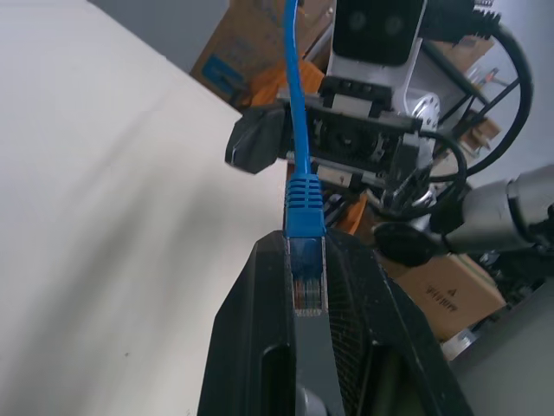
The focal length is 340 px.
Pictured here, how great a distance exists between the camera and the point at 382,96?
166mm

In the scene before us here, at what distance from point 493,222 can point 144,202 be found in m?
0.306

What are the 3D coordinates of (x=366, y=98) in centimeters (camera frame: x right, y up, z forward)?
(4.4, 5.5, 16.8)

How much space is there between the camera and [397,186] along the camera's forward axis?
16.4cm

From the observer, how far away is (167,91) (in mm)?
495

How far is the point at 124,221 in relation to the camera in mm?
280

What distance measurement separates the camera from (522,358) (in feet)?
0.705

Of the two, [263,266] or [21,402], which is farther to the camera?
[21,402]

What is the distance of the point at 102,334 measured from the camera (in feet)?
0.678

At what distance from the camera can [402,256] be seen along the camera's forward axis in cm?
35.5

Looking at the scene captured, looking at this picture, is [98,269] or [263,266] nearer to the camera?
[263,266]

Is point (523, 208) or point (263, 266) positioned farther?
point (523, 208)

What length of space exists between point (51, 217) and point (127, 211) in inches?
2.34

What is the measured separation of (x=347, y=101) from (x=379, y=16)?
0.040 meters

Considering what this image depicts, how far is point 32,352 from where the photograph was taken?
17.8 cm

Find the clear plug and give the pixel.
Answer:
(309, 282)

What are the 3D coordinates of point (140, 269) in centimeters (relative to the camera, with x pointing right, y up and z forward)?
(-10.2, -4.6, 25.6)

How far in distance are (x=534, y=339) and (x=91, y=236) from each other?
311 millimetres
